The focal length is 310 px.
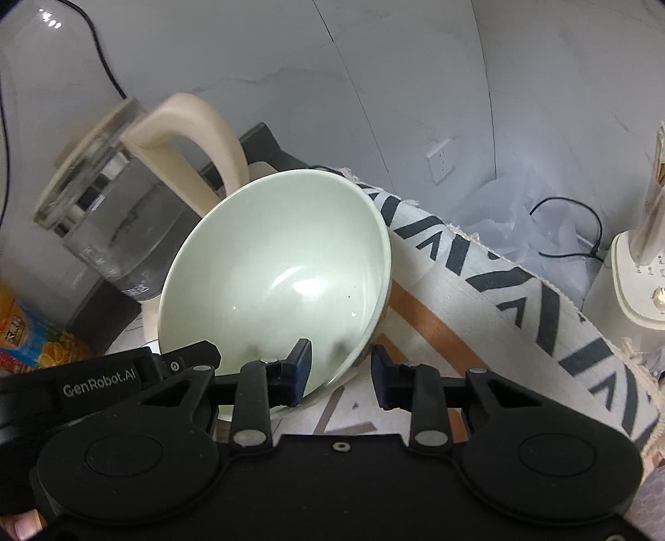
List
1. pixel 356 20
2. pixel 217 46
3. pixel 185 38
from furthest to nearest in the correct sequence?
1. pixel 356 20
2. pixel 217 46
3. pixel 185 38

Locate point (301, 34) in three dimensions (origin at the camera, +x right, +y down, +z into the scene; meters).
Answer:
(-0.057, -0.346, 0.347)

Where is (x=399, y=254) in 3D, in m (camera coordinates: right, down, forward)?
(0.046, -0.016, 0.240)

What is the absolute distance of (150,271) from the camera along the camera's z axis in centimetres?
23.2

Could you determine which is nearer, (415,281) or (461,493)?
(461,493)

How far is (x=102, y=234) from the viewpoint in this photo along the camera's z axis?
193mm

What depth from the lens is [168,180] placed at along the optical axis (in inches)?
8.45

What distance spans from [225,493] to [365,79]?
553mm

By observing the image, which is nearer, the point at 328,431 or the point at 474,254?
the point at 328,431

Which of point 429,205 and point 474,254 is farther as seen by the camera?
point 429,205

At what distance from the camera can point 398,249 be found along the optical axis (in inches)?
9.56

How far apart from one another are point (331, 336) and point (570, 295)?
2.315 ft

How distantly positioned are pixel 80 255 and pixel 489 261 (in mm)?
331

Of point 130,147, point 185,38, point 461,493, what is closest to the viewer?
point 461,493

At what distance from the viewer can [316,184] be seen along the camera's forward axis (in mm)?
173

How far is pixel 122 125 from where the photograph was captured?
17.1cm

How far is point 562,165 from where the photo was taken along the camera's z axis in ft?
1.993

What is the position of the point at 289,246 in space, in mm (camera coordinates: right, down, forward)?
(-33, -19, 201)

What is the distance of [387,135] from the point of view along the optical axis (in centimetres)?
54.8

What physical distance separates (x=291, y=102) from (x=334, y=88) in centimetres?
8.0

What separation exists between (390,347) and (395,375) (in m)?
0.102

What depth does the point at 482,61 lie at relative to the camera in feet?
1.845
